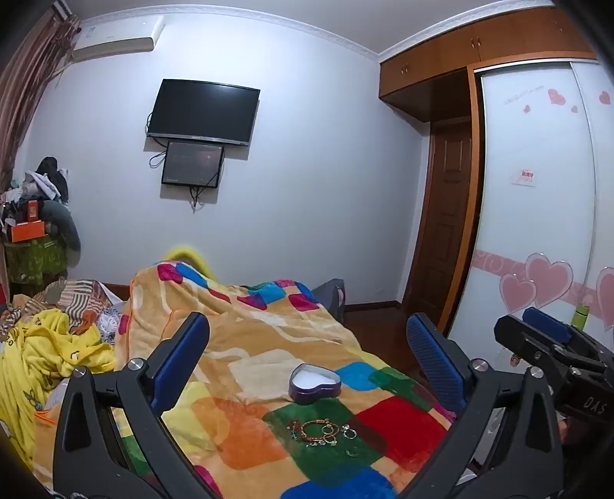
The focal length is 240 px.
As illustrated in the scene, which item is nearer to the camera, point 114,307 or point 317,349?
point 317,349

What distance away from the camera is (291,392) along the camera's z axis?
37.3 cm

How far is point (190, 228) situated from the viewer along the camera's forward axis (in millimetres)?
1481

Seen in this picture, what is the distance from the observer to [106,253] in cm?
124.1

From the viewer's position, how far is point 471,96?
0.944 m

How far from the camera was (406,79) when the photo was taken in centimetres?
144.8

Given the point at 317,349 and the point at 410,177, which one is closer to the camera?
the point at 317,349

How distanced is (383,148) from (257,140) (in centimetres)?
113.5

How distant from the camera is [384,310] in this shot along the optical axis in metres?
2.306

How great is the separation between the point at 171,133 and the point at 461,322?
6.952 ft

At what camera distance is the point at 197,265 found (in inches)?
59.44

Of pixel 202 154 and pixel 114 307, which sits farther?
pixel 202 154

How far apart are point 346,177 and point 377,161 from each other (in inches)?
14.19

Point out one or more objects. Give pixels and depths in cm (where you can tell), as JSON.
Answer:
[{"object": "beaded bracelet", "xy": [315, 427]}, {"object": "open purple heart-shaped box", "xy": [314, 383], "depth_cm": 39.3}, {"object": "wardrobe", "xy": [537, 215]}]

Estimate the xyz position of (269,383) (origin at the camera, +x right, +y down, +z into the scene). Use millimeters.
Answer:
(-76, 273, 414)

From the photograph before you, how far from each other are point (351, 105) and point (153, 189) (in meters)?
1.686

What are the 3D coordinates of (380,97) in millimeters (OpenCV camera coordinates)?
(670, -1392, 1793)

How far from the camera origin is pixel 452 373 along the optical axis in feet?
0.208
